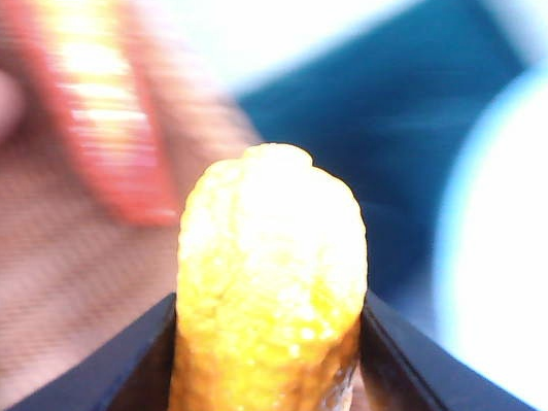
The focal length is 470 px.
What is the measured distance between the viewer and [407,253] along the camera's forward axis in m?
0.295

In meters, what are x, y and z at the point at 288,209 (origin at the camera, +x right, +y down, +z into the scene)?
(0.003, 0.001, 0.097)

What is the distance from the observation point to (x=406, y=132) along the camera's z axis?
32.2 centimetres

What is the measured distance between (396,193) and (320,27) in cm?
12.8

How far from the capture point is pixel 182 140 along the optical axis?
233 millimetres

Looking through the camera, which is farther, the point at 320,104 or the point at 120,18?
the point at 320,104

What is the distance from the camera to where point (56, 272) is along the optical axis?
229 mm

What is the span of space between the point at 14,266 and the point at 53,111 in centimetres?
8.3

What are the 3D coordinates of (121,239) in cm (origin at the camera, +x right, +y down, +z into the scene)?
(-8.0, 1.8, 24.4)

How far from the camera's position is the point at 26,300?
0.222 meters

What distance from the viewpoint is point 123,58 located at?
0.741ft

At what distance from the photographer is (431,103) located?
33.4 centimetres

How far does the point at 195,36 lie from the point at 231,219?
0.752 feet

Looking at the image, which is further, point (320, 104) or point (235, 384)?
point (320, 104)

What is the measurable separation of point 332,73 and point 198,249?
248 mm

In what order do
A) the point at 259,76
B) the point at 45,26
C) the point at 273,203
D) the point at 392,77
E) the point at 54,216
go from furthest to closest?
the point at 392,77 → the point at 259,76 → the point at 54,216 → the point at 45,26 → the point at 273,203

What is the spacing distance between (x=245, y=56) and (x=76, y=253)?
16.0cm

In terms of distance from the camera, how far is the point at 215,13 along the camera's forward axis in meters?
0.304

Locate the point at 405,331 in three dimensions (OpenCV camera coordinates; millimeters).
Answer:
(27, 26, 97)

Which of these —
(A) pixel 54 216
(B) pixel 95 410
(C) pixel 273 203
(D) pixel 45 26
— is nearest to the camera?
(B) pixel 95 410

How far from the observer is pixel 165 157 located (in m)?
0.243

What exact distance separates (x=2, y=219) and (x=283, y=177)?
0.186 metres

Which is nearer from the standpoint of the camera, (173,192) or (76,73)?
(76,73)
